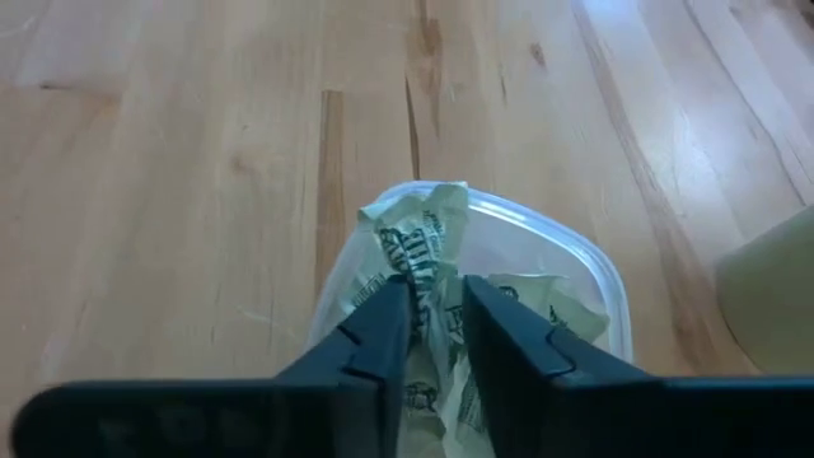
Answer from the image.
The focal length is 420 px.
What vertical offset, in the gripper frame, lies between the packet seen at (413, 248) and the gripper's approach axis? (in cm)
up by 1.2

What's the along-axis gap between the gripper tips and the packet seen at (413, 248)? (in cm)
0.6

